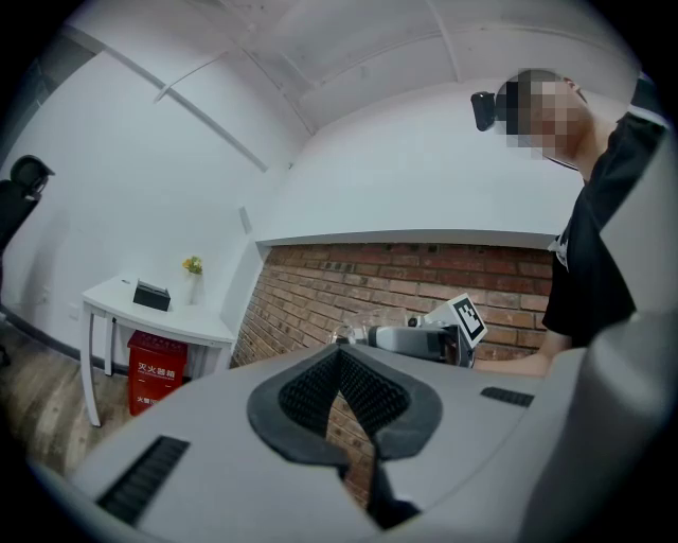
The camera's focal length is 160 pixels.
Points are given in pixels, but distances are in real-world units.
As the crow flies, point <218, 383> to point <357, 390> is 0.076 m.
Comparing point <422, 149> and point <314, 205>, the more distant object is point <314, 205>.
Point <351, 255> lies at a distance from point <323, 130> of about 1.732 m.
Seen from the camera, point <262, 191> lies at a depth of 1.203 m.
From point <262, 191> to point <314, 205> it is 0.642 m.
